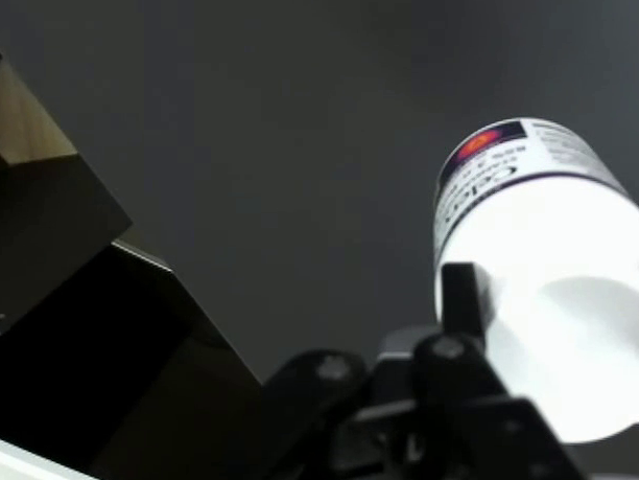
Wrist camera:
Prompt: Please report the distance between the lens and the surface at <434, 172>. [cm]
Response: 38.8

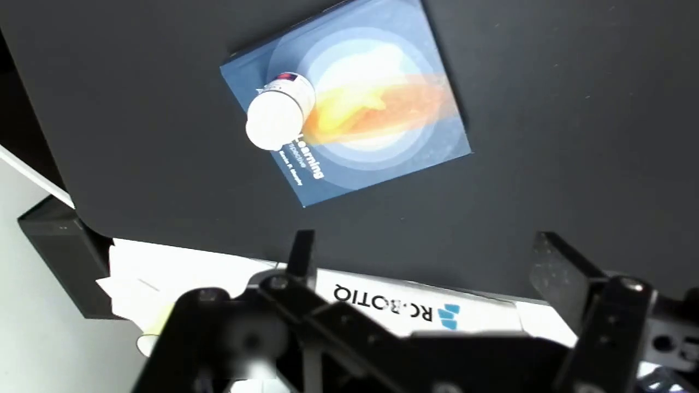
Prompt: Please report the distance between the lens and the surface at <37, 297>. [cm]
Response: 115.9

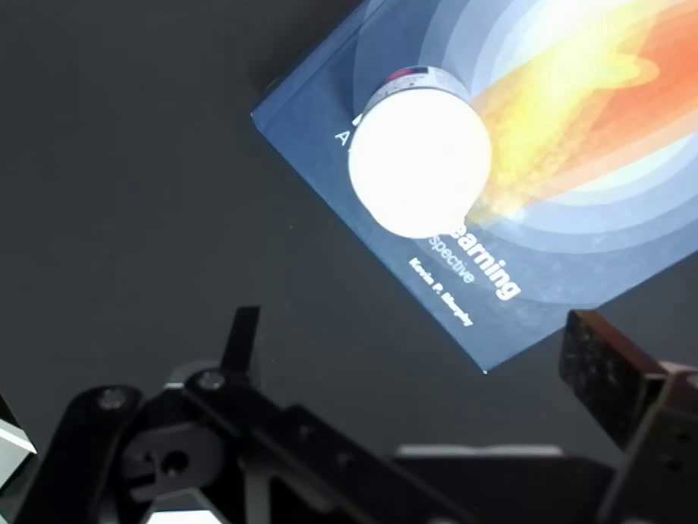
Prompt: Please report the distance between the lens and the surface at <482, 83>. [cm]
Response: 27.9

